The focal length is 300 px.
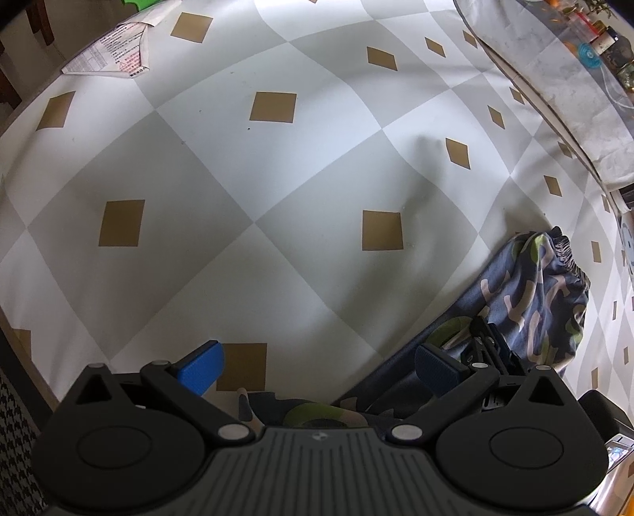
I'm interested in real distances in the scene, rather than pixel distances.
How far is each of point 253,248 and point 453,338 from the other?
203mm

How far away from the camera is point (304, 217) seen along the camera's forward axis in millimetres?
267

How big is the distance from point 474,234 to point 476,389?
0.277 m

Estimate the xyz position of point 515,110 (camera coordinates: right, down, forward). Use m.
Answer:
(0.414, -0.348, 0.447)

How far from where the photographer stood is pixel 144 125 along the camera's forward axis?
23.2 cm

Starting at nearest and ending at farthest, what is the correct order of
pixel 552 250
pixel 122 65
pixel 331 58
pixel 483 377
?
pixel 483 377, pixel 122 65, pixel 331 58, pixel 552 250

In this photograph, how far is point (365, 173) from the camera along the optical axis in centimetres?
29.5

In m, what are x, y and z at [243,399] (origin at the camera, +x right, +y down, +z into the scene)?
(-0.065, 0.105, 0.231)

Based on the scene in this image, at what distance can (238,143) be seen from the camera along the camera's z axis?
0.826 feet

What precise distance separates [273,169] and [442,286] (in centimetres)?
19.9

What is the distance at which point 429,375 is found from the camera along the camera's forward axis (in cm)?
12.3

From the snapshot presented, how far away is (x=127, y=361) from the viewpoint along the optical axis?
0.216 m

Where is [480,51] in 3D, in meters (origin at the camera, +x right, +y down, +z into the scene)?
(0.370, -0.511, 0.453)

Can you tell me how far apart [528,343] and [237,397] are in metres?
0.321

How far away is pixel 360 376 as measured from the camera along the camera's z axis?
0.814 ft

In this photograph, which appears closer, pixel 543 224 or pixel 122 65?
pixel 122 65

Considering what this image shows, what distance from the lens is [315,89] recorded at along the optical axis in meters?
0.280

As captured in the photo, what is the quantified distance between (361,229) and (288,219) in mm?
73

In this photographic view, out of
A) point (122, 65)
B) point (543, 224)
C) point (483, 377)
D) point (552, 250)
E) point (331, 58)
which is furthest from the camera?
point (543, 224)

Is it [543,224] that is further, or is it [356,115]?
[543,224]

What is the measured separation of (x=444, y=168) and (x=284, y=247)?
22.4cm

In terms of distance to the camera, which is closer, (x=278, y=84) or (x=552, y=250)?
(x=278, y=84)

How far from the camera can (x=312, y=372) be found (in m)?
0.249
